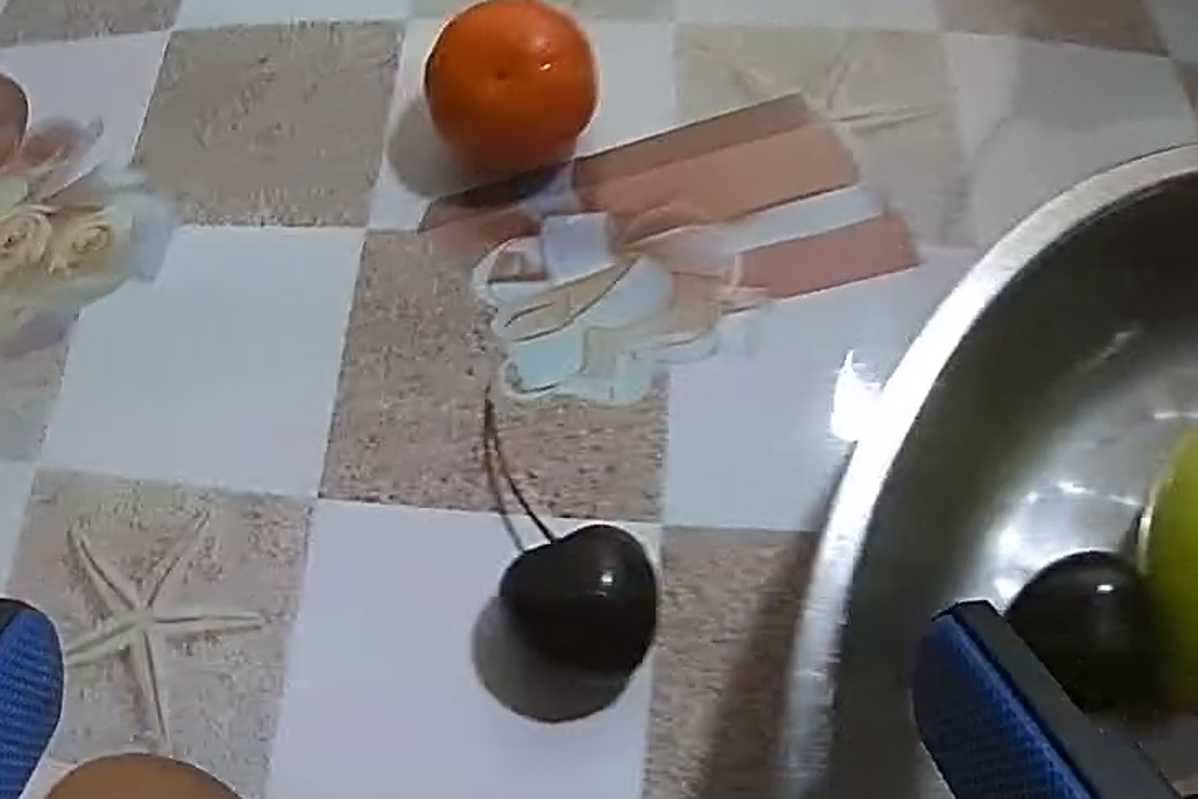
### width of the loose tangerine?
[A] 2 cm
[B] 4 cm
[B]

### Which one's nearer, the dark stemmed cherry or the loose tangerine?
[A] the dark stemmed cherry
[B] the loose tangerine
[A]

